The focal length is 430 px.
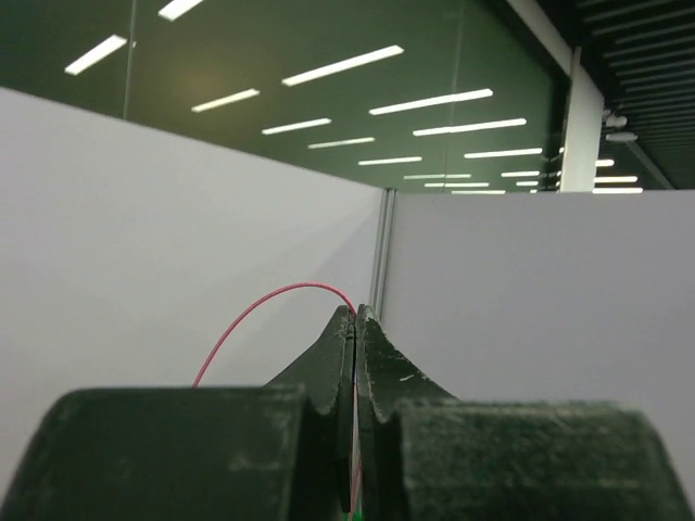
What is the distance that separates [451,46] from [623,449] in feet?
8.85

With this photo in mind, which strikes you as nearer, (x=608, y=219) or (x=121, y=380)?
(x=121, y=380)

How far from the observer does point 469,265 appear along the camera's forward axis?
1.07 metres

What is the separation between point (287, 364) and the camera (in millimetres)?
998

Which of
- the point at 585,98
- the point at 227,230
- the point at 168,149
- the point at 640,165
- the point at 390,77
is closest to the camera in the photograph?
the point at 168,149

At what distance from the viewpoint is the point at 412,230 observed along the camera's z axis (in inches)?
47.21

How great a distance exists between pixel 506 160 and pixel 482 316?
2.20m

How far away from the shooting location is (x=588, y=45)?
10.089 feet

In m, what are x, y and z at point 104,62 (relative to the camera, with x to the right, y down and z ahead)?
(-0.647, -0.519, 1.093)

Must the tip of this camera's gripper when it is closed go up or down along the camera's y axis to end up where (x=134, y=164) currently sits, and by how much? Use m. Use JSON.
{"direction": "up", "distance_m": 0.188}

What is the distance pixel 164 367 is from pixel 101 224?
28.1cm

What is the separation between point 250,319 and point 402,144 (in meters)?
1.46

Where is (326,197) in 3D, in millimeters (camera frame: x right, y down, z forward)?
(-68, -163, 1078)

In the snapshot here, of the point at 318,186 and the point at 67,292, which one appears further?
the point at 318,186

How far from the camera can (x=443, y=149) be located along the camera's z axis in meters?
2.38

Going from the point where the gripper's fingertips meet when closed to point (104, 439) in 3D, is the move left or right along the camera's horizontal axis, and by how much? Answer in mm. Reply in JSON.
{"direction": "left", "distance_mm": 20}

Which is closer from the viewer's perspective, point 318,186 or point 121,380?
point 121,380

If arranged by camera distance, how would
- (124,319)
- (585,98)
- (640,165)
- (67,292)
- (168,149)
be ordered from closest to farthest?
(67,292)
(124,319)
(168,149)
(585,98)
(640,165)

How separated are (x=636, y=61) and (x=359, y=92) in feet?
8.04

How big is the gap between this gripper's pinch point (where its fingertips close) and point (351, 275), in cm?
100.0

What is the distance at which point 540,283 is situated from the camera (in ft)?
3.13

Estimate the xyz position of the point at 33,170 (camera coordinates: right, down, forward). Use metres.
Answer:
(-0.478, -0.135, 0.626)

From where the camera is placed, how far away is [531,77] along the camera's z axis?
3.20m

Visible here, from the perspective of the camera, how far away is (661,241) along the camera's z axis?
0.82m

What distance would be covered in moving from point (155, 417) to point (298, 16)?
1820 mm

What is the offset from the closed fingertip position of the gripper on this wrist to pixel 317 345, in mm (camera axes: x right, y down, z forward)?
(-10, 2, -45)

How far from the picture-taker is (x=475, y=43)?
2.56m
